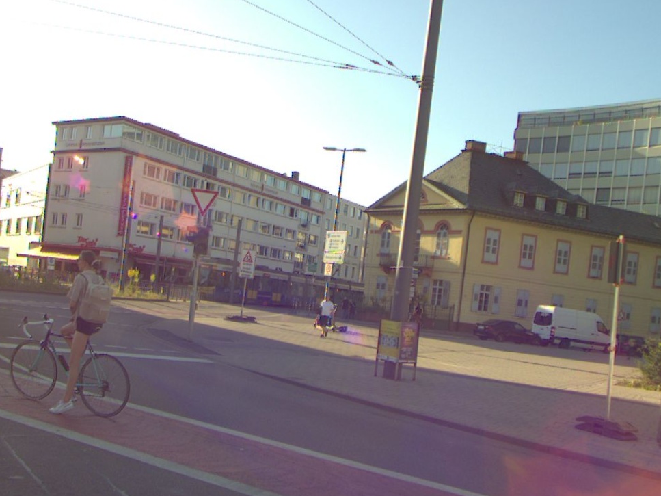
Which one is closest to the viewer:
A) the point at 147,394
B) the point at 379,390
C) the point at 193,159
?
the point at 147,394

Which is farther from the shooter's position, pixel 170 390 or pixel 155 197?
pixel 155 197

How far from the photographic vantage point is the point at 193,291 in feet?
171

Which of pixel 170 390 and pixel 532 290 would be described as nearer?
pixel 170 390

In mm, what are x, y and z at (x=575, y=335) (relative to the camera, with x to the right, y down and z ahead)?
(15564, 5523, 45796)

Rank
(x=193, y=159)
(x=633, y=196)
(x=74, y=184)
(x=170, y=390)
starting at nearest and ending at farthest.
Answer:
(x=170, y=390), (x=74, y=184), (x=193, y=159), (x=633, y=196)

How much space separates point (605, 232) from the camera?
5804cm

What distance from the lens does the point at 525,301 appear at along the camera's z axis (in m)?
54.8

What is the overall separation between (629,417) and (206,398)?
27.4 feet

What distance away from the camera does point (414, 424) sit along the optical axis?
33.1 feet

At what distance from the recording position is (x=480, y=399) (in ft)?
44.1

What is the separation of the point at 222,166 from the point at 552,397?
66.0 metres

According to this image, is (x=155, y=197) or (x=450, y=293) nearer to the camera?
(x=450, y=293)

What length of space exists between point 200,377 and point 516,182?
51.2m

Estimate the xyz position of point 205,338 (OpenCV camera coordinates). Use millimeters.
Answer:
(-3889, 2714, 20511)

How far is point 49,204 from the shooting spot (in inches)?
2680

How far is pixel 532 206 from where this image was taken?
186ft

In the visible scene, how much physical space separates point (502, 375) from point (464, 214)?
33.8 m

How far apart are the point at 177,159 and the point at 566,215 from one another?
3785 centimetres

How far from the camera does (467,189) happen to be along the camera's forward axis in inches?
2156

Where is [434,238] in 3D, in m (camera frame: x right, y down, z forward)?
(7.85, -0.66, 54.24)

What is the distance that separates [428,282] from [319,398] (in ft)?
142

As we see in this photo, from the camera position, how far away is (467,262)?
173ft
